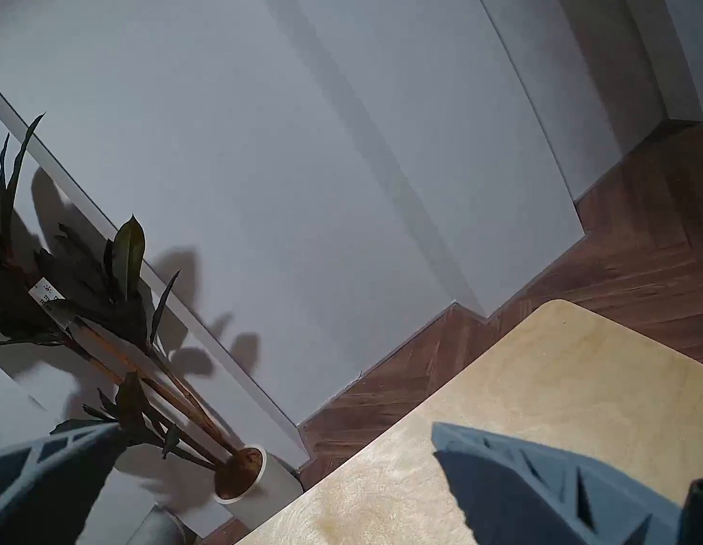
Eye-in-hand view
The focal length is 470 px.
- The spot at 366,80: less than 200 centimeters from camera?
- yes
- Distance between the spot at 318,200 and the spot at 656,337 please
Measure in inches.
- ~41.7 inches
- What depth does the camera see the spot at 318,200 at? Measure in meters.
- ~1.554 meters
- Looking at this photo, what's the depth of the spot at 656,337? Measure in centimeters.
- ~123.9 centimeters
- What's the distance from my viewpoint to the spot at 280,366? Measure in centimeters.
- ~167.3 centimeters
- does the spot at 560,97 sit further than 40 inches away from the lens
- yes
